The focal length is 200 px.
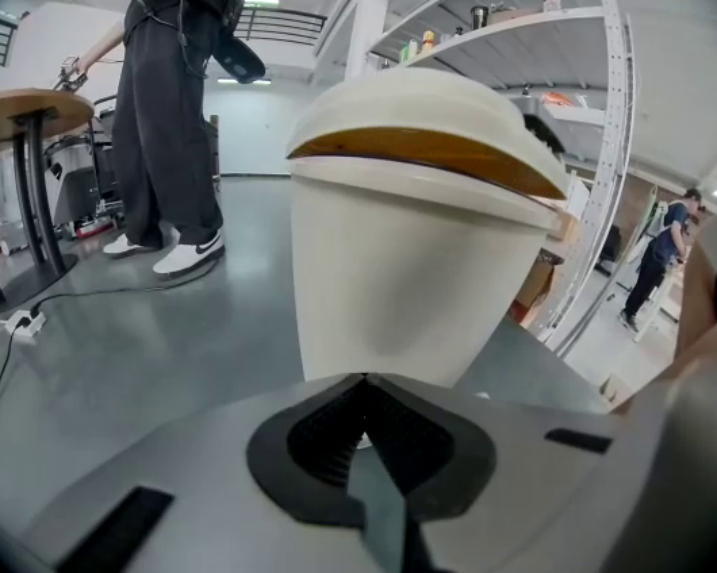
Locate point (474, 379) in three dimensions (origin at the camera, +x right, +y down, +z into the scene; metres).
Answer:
(0.260, 0.213, 0.409)

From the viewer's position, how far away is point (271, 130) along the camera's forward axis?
137.24 inches

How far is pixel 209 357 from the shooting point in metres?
0.359

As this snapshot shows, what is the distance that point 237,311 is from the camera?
48.5cm

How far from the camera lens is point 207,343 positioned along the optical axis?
0.385m

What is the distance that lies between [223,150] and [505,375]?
5.326 metres

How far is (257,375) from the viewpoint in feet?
1.165

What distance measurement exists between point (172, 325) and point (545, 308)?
43.18 inches

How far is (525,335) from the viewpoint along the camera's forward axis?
0.558 metres

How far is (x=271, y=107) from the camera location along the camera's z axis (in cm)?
320.2

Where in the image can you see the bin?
(399, 277)

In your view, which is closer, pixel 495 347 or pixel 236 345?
pixel 236 345

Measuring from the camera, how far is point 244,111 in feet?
10.016

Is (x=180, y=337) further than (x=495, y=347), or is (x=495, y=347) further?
(x=495, y=347)

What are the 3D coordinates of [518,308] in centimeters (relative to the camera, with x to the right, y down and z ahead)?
(72.0, 11.0, 78.2)

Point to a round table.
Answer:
[7, 112]

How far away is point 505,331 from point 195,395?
0.809 meters

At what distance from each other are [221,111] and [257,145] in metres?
1.086
